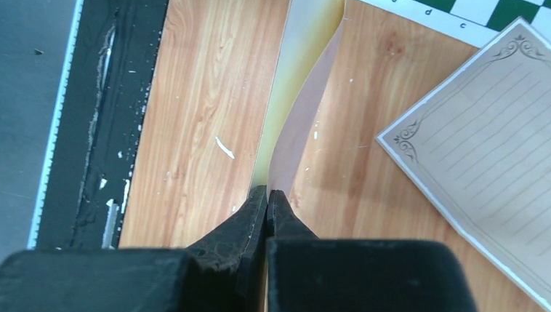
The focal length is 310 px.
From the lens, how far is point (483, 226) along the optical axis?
0.298 metres

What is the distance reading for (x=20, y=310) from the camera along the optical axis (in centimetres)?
3.0

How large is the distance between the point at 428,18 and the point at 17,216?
1.852ft

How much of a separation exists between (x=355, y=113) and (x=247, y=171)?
0.137 metres

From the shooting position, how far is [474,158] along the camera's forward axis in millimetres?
308

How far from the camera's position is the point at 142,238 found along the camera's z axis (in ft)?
1.265

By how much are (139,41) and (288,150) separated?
338 mm

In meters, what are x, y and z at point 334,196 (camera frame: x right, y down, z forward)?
(0.064, 0.043, 0.339)

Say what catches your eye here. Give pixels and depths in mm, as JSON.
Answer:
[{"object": "envelope", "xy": [304, 80], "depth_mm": 132}]

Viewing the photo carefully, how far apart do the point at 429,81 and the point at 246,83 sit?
0.652 feet

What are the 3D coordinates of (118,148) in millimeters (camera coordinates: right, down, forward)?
(-198, -10, 395)

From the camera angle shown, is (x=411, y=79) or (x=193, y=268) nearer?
(x=193, y=268)

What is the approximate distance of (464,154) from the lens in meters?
0.310

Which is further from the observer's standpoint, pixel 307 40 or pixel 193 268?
pixel 307 40

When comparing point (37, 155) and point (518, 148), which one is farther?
point (37, 155)

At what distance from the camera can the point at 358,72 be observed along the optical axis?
336 millimetres

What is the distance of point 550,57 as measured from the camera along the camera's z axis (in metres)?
0.296

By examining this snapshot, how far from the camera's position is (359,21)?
337 millimetres
